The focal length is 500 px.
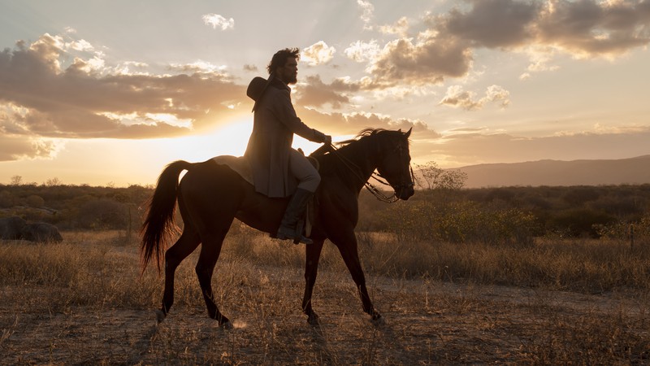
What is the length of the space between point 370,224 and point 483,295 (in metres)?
22.1

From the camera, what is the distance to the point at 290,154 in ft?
20.4

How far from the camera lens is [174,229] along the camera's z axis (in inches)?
256

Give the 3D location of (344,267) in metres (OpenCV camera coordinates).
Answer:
(0.46, 1.98, 11.77)

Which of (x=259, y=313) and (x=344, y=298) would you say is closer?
(x=259, y=313)

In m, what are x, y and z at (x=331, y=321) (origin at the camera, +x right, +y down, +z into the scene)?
(0.09, 1.73, 6.30)

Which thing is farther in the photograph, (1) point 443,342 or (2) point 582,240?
(2) point 582,240

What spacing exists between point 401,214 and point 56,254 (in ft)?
37.2

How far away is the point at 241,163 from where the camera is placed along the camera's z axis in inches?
241

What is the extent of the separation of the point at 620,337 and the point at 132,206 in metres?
36.3

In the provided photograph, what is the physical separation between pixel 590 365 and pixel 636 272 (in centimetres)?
700

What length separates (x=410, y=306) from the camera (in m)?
7.20

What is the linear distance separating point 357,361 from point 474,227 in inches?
522

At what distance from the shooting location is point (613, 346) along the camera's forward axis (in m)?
4.83

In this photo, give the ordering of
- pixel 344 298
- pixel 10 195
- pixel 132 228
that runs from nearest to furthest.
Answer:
pixel 344 298
pixel 132 228
pixel 10 195

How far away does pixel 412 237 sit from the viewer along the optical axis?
666 inches

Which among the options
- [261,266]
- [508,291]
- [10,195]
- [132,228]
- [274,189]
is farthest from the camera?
[10,195]

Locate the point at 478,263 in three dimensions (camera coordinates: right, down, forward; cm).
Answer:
(340, 178, 1120)

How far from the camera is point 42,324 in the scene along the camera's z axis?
5.86 meters

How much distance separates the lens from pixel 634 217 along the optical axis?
98.0ft

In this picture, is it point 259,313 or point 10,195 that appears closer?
point 259,313

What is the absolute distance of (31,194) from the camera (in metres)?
49.2

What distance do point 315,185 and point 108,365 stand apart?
2.90 meters
